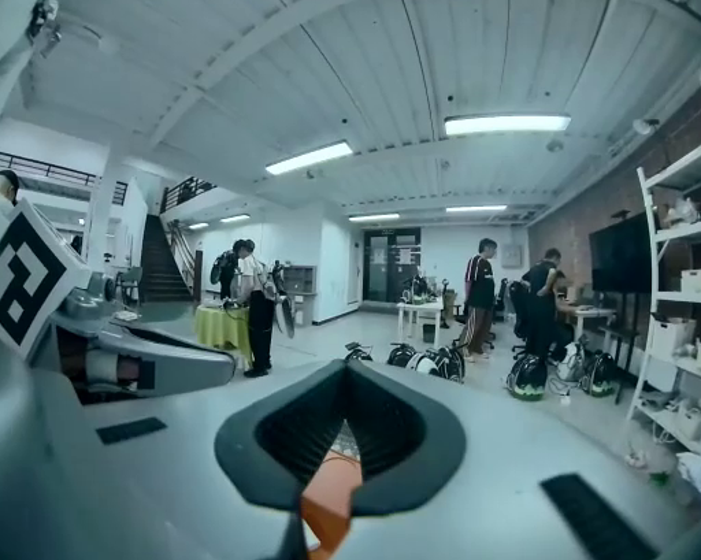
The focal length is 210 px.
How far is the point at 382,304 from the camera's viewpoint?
5437mm

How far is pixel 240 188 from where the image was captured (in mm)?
3302

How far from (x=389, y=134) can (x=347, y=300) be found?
4.104 metres

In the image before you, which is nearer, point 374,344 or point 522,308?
point 522,308

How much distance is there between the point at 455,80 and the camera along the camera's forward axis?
4.014 ft

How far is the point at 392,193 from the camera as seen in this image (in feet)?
13.111

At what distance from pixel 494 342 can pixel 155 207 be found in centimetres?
1050.3

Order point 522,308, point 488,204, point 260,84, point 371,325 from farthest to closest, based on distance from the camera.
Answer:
point 371,325, point 488,204, point 522,308, point 260,84

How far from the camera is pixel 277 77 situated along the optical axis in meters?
1.292

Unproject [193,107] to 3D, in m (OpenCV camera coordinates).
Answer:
(-1.752, -1.873, 1.460)

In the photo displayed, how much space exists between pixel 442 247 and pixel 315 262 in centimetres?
312.0

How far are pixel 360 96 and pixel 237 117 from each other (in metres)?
1.434

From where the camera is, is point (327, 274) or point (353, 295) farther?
point (353, 295)

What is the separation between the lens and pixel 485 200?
354.4 centimetres

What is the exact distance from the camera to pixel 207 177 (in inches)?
106.82

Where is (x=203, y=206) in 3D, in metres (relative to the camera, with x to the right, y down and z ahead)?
(-3.668, -1.772, 4.224)

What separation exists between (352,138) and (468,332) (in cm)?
306.3

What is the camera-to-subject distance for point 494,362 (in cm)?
239.3

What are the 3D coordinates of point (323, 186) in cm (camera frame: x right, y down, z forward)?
(-53.0, -185.0, 380.7)

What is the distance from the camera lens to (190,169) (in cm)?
244.0

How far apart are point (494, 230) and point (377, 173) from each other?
11.082 ft

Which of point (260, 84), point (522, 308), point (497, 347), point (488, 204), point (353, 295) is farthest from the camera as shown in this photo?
point (353, 295)

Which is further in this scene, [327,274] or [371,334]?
[327,274]
